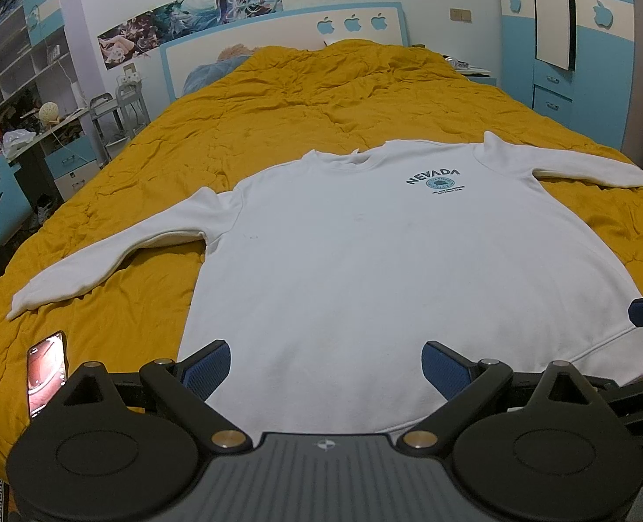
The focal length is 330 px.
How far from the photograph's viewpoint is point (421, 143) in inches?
25.97

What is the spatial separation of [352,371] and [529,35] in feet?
8.331

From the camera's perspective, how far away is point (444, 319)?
0.282 meters

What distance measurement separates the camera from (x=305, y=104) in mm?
1173

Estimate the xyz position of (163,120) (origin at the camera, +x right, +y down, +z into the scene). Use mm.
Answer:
(-650, -582, 1139)

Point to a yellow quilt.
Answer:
(302, 97)

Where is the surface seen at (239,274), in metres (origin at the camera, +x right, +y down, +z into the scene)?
(-0.099, 0.016, 0.385)

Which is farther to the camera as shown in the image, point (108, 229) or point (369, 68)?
point (369, 68)

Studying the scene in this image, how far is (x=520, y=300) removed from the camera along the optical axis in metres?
0.283

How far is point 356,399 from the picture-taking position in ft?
0.781

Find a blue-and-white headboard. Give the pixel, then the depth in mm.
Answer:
[280,36], 1757 mm

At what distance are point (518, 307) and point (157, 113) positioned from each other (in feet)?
8.145

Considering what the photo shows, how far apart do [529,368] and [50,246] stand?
0.868 metres

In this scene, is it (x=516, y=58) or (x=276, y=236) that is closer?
(x=276, y=236)

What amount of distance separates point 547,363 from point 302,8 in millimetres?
2315

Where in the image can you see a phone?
[47,373]

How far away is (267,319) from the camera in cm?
31.4

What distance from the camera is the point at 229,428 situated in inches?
2.55

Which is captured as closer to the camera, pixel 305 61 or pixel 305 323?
pixel 305 323

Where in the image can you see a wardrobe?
(586,49)

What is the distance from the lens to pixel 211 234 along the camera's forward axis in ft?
1.540
